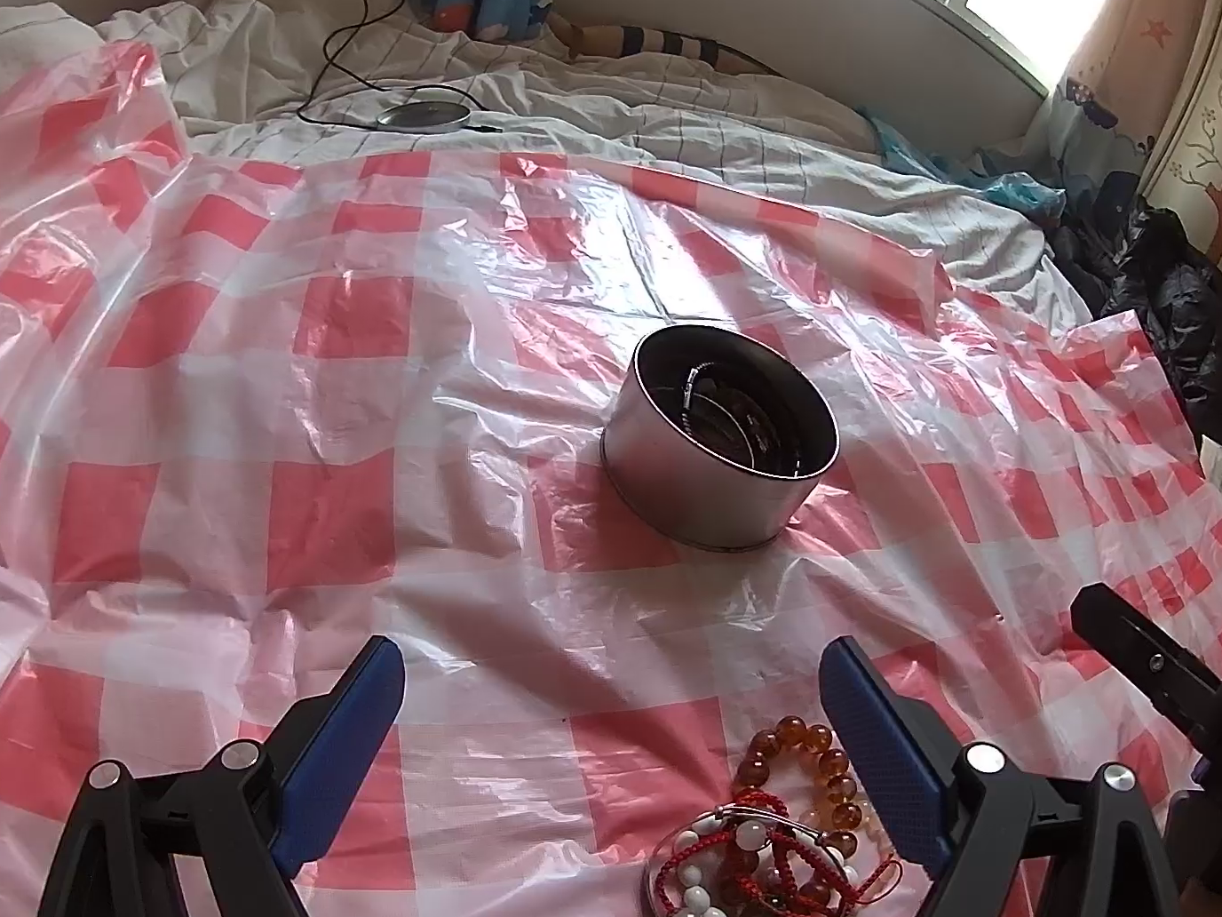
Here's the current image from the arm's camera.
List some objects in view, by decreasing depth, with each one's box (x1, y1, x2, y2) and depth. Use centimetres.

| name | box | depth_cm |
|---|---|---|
| round silver disc | [376, 99, 472, 134] | 45.8 |
| amber bead bracelet | [734, 715, 864, 858] | 16.3 |
| round silver disc | [966, 743, 1005, 774] | 6.5 |
| round silver disc | [220, 740, 259, 770] | 6.4 |

